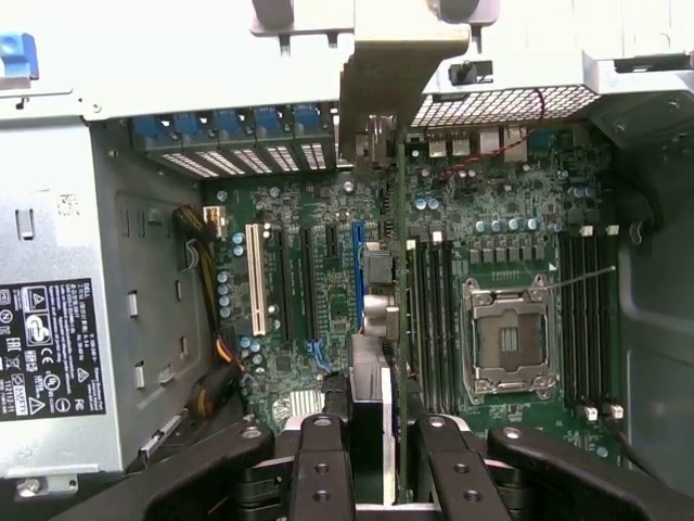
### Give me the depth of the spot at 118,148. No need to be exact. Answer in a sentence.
It's 216 mm away.

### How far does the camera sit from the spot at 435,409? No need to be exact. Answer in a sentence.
The spot at 435,409 sits about 342 mm away.

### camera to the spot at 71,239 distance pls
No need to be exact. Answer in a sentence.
The depth is 194 mm.

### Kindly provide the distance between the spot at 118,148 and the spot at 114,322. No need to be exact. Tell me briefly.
Roughly 88 mm in a straight line.

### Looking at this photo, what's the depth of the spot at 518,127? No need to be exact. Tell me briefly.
Depth: 306 mm.

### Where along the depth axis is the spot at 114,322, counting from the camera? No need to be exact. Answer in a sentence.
I'd say 203 mm.

